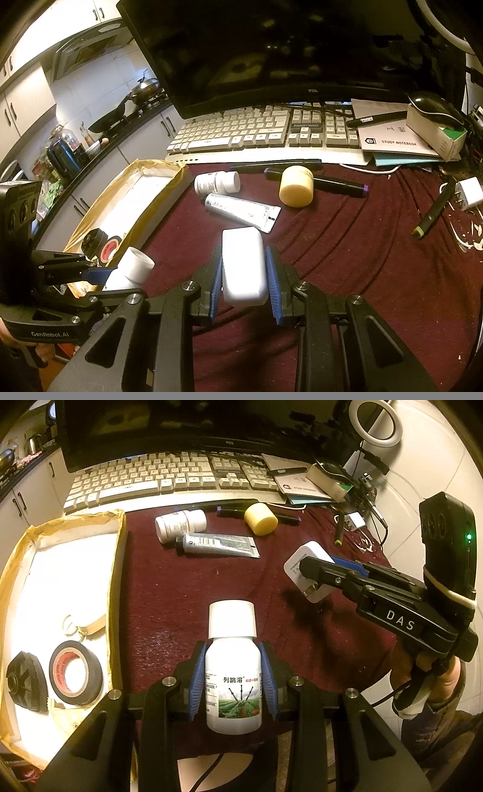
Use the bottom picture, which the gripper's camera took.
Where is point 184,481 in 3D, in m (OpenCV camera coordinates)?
(-0.080, -0.195, 0.258)

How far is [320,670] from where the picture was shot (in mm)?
177

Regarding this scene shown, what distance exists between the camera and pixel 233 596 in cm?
20.1

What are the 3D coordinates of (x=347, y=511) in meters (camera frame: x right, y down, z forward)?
(0.287, -0.217, 0.362)

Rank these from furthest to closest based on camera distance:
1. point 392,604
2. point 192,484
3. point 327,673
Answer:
point 192,484 → point 327,673 → point 392,604

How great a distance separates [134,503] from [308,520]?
12.28 inches

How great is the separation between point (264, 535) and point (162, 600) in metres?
0.170

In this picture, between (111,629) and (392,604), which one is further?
(111,629)

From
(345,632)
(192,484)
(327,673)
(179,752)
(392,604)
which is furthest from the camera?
(192,484)

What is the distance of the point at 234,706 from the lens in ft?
0.282

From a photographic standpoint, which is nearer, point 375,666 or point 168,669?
point 168,669

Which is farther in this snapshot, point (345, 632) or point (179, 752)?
point (345, 632)

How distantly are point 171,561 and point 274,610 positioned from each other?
130 mm

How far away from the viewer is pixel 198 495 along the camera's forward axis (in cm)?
27.3

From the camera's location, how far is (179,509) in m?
0.239

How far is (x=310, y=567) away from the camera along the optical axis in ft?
0.472

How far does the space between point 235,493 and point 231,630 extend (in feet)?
0.926

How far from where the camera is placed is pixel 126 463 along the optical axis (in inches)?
9.64

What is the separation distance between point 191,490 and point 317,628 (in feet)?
0.945

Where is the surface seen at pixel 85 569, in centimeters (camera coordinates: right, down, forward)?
(-18.2, -3.5, 17.5)

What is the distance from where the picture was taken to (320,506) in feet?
1.164

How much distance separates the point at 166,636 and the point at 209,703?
0.092 meters

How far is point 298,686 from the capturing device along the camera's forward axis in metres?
0.074
